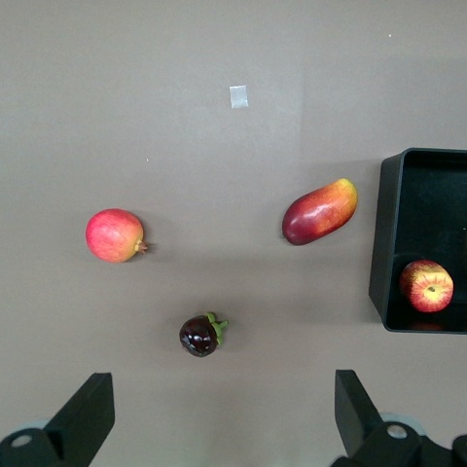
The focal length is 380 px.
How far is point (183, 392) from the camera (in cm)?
63.0
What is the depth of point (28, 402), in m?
0.635
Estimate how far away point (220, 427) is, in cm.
64.2
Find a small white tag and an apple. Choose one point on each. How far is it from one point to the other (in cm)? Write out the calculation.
Small white tag: at (237, 91), depth ≈ 54.0 cm
Apple: at (425, 282), depth ≈ 52.7 cm
Difference in the image plane ≈ 37.9 cm
Depth difference = 54.0 - 52.7 = 1.3 cm
Total distance = sqrt(difference in the image plane^2 + depth difference^2) = sqrt(37.9^2 + 1.3^2) = 37.9 cm
